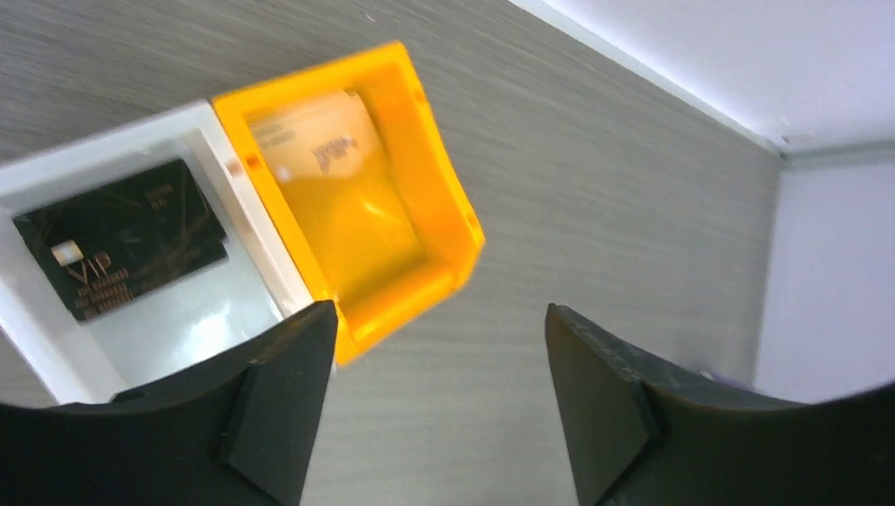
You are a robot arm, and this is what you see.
The black card or the orange bin: which one is nearer the camera? Reply in plain English. The black card is in front.
Figure out the length of the orange bin. Reply in plain English. I'd say 7.0 inches.
Next, the distance between the orange bin located at 330,127 and the black card located at 122,237. Reply in plain English. 5.7 inches or so.
